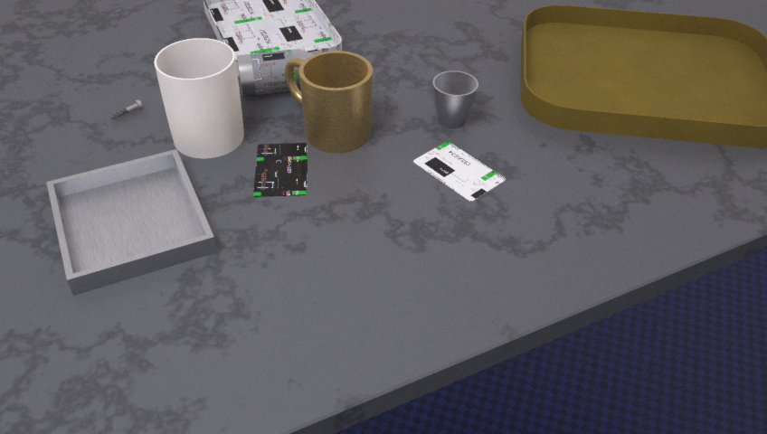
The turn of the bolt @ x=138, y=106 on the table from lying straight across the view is 45 deg.
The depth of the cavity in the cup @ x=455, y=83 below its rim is 4.3 centimeters.
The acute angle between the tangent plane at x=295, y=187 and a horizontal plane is 0 deg.
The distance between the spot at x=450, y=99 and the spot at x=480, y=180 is 9.7 centimeters.
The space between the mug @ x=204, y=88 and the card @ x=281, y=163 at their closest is 1.9 centimeters.
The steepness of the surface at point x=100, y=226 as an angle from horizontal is 0 deg.
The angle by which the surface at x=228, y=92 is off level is 90 deg.
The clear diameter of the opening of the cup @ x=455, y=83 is 4.6 centimeters.
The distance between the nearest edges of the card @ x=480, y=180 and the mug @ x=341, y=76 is 6.0 centimeters.
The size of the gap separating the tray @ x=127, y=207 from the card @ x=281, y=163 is 5.5 centimeters.
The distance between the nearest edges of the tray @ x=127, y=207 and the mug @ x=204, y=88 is 1.5 centimeters.
